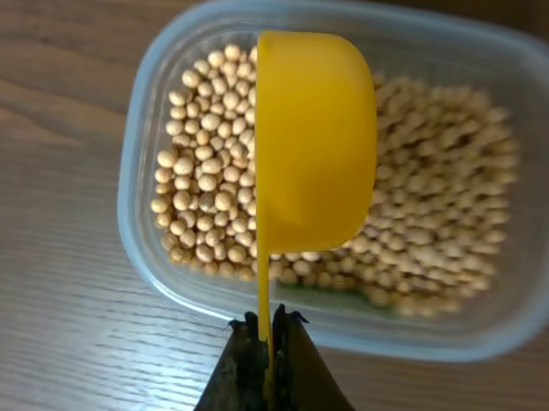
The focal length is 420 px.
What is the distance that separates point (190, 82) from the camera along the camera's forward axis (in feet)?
0.514

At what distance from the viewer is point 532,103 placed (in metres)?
0.151

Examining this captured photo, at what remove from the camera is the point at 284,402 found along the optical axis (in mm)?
64

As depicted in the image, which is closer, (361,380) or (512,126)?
(512,126)

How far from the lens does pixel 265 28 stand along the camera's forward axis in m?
0.146

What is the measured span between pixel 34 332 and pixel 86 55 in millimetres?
157

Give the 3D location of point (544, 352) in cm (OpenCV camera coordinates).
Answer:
(14.0, 7.6, 22.1)

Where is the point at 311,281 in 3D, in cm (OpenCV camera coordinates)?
(1.5, 3.2, 17.5)

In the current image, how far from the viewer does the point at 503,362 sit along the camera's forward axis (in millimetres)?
223

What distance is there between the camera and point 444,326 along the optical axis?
0.525ft

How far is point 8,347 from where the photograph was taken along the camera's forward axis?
232 mm

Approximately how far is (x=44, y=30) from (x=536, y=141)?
23.9 centimetres

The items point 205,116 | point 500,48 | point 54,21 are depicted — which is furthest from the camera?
point 54,21

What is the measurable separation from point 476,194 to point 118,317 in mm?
190

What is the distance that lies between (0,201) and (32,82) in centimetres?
6.8

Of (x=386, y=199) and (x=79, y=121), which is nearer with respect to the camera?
(x=386, y=199)

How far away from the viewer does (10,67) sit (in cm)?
21.9

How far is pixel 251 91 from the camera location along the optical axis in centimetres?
16.2

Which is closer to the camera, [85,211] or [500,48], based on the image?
[500,48]

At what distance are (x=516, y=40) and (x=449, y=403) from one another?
18.3 centimetres

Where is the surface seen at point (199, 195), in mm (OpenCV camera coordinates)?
(-30, -4, 164)

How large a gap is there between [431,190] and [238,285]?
0.290 ft

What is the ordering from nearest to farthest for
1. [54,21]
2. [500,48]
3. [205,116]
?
[500,48]
[205,116]
[54,21]
